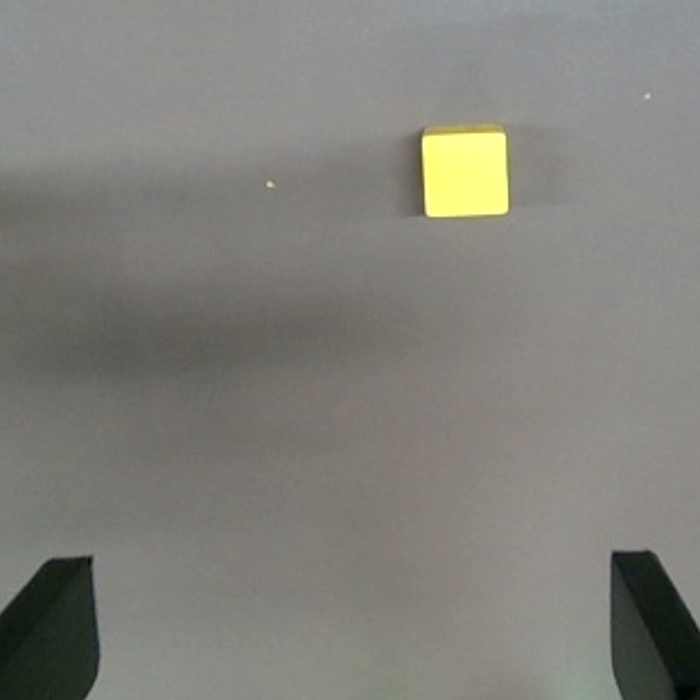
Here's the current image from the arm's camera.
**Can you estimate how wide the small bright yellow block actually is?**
To fit around the small bright yellow block, the fingers should spread 49 mm.

